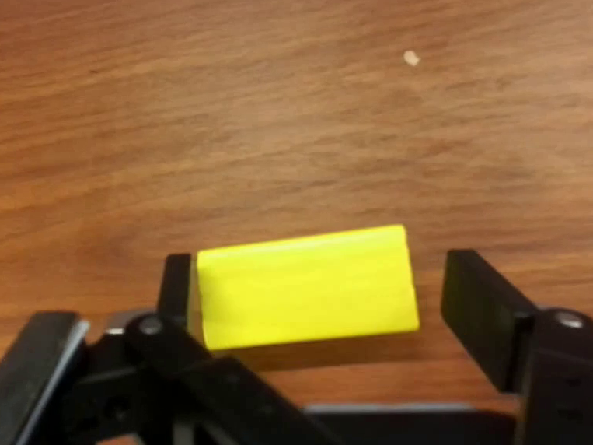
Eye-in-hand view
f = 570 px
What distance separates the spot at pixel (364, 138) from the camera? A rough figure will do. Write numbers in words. two hundred three millimetres
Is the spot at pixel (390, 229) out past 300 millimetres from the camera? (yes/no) no
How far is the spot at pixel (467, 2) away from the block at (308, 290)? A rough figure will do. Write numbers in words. one hundred seventeen millimetres
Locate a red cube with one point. not found
